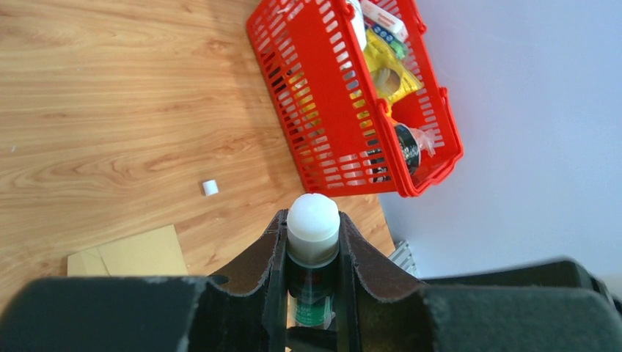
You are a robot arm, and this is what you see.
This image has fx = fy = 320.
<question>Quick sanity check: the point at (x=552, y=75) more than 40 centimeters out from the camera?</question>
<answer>Yes.</answer>
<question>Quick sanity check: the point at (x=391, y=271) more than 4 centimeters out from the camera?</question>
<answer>Yes.</answer>
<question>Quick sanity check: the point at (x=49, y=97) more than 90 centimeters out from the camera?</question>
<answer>No.</answer>
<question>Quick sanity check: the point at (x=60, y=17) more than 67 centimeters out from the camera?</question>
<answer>No.</answer>
